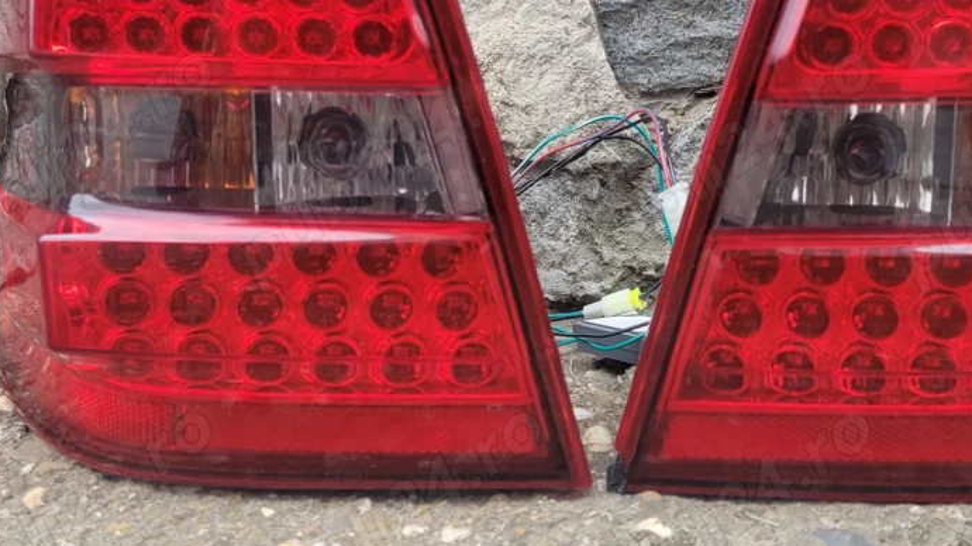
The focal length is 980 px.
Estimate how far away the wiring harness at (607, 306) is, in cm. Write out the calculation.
Opposite edges: (603, 114), (601, 357)
True size ≈ 20.3 cm
Size in pixels = √((603 - 601)² + (357 - 114)²) = 243 px
Depth = focal length × true size / size in pixels = 980 × 20.3 / 243 = 81.9 cm
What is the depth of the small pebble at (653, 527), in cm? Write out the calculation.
Opposite edges: (637, 523), (673, 536)
True size ≈ 2.1 cm
Size in pixels = √((673 - 637)² + (536 - 523)²) = 38 px
Depth = focal length × true size / size in pixels = 980 × 2.1 / 38 = 54.2 cm
